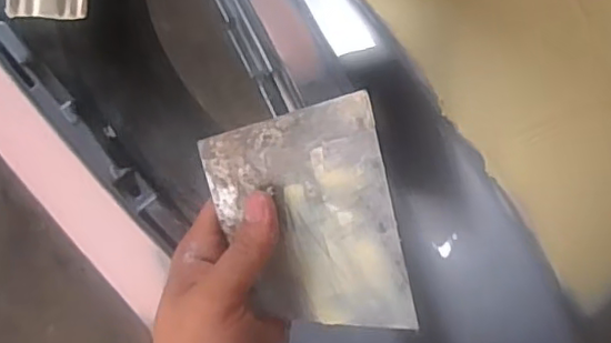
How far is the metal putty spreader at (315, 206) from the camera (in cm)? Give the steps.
Opposite edges: (354, 91), (407, 331)
True size ≈ 12.3 cm
Apparent size = √((407 - 354)² + (331 - 91)²) = 246 px
Focal length ≈ 670 px
Depth = focal length · true size / apparent size = 670 · 12.3 / 246 = 33.5 cm
